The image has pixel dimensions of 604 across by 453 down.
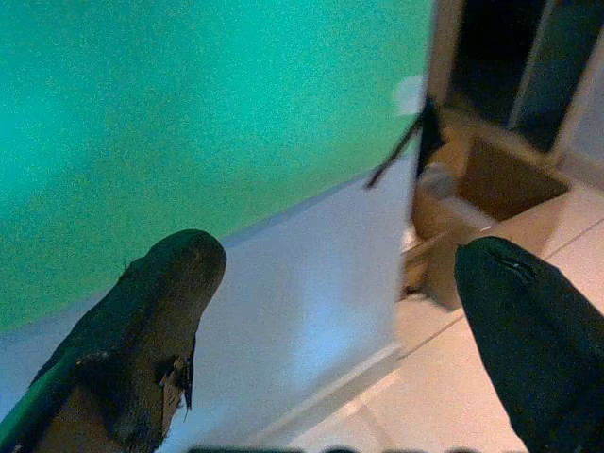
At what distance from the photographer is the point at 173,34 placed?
0.861 feet

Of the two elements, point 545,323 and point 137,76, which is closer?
point 545,323

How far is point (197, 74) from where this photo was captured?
0.938 ft

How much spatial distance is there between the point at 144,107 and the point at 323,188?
211 millimetres

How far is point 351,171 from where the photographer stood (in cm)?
44.2

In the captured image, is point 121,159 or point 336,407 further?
point 336,407

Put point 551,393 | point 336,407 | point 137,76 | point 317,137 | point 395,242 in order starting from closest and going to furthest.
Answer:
point 551,393
point 137,76
point 317,137
point 395,242
point 336,407

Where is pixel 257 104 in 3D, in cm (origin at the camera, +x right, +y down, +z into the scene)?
(-4.1, -10.3, 32.6)

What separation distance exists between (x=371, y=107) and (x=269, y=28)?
0.479 ft

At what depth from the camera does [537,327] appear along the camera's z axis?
0.070 meters

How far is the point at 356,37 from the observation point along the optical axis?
0.344 metres

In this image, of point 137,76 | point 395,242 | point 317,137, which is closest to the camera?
point 137,76

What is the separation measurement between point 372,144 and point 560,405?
39.2 centimetres

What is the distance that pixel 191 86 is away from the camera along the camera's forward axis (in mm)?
288

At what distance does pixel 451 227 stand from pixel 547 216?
9.27 inches

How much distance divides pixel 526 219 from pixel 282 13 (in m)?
0.768

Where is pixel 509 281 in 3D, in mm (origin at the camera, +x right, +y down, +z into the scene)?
(41, 11, 76)

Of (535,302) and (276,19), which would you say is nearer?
(535,302)

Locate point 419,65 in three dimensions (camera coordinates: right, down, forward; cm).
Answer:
(12.1, -16.9, 40.6)

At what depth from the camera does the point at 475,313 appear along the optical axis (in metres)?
0.095

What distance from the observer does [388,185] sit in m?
0.502

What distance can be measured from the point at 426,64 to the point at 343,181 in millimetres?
153

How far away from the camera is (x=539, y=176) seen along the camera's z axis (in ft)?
3.059
